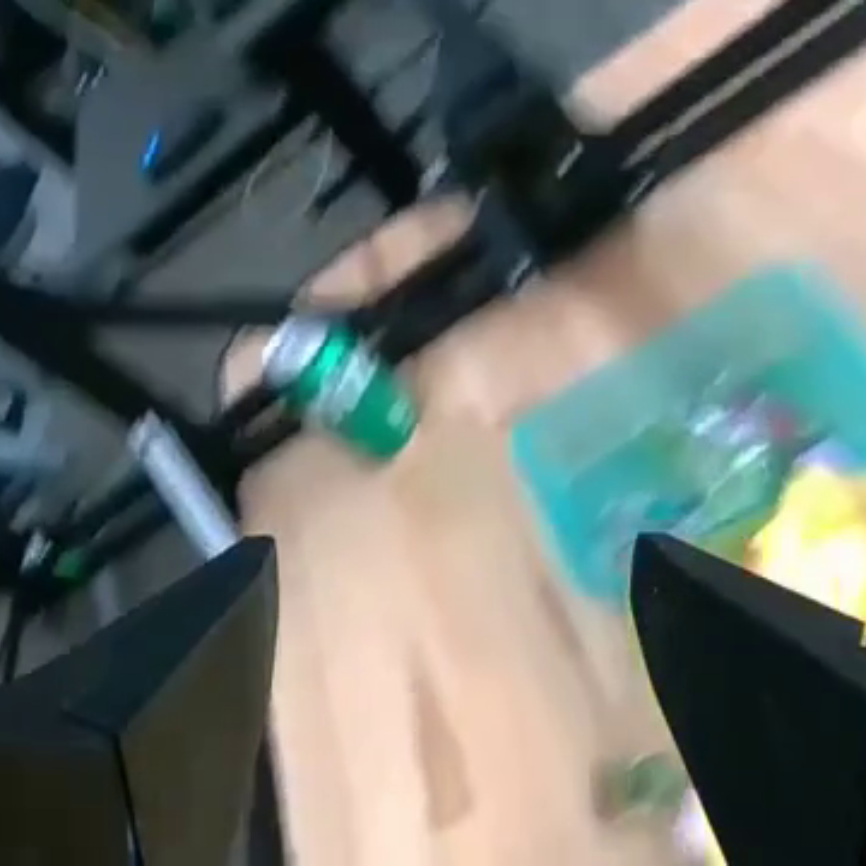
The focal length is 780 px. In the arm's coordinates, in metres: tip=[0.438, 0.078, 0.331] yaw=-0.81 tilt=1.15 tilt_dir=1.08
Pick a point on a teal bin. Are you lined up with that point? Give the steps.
Teal bin: at (775, 337)
Spot straight below the gripper: below the picture
Offset right in the picture ≈ 0.051 m
Offset up in the picture ≈ 0.268 m
Picture right, in the arm's axes = (cos(yaw), sin(yaw)) = (cos(-0.81), sin(-0.81)) = (0.689, -0.724)
Picture up, in the arm's axes = (-sin(yaw), cos(yaw)) = (0.724, 0.689)
Move = offset right · picture right + offset up · picture up = 0.051 · (0.689, -0.724) + 0.268 · (0.724, 0.689) = (0.229, 0.148) m
New position = tip + move = (0.438, 0.078) + (0.229, 0.148) = (0.667, 0.226) m
Distance to move = √(0.229² + 0.148²) = 0.273 m
Lined up (within 0.02 m)? 0.273 ≥ 0.02, so no
